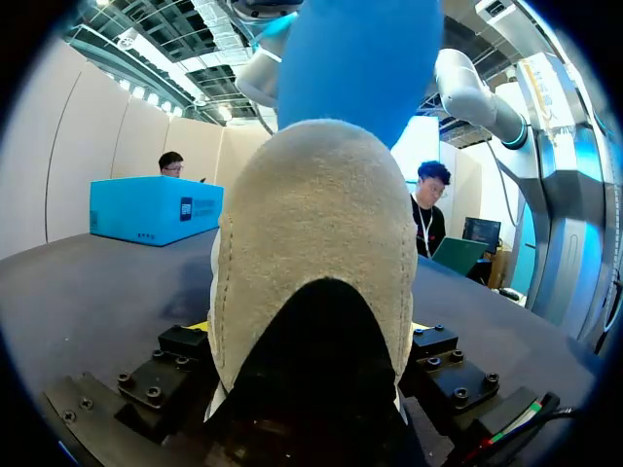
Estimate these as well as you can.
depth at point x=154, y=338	10.8 cm
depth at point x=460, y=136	322.4 cm
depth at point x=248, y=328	6.2 cm
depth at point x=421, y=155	149.6 cm
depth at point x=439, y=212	120.9 cm
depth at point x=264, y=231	6.7 cm
